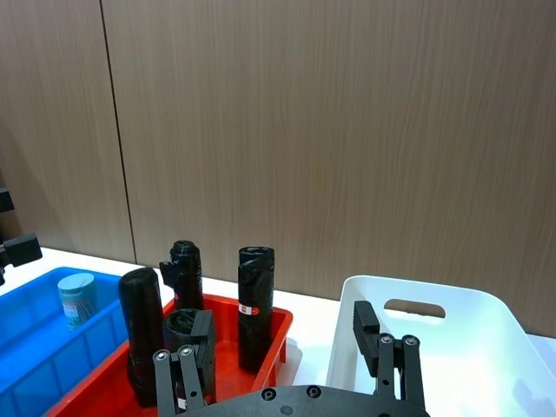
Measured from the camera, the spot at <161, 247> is 70.8cm away.
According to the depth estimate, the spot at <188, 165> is 63.2cm from the camera.
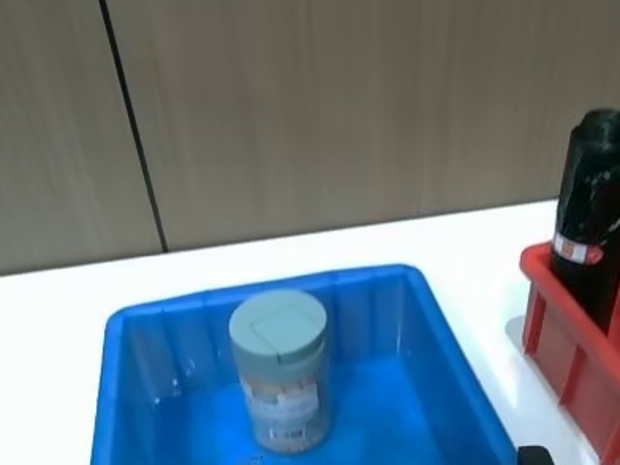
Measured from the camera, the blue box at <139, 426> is 31.4cm away.
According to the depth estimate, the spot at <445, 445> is 31.4cm from the camera.
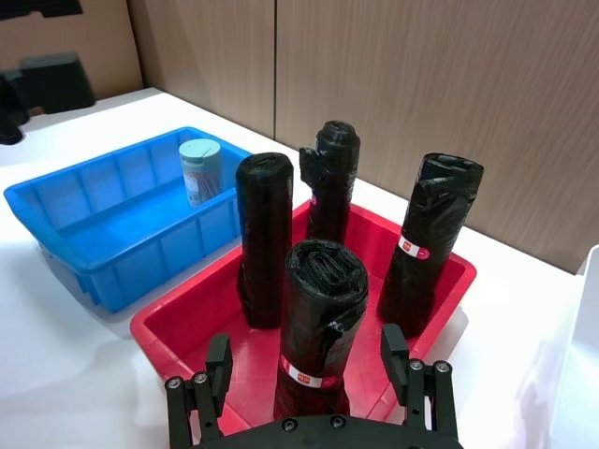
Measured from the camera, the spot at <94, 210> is 45.1cm away.
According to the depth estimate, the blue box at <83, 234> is 42.7cm from the camera.
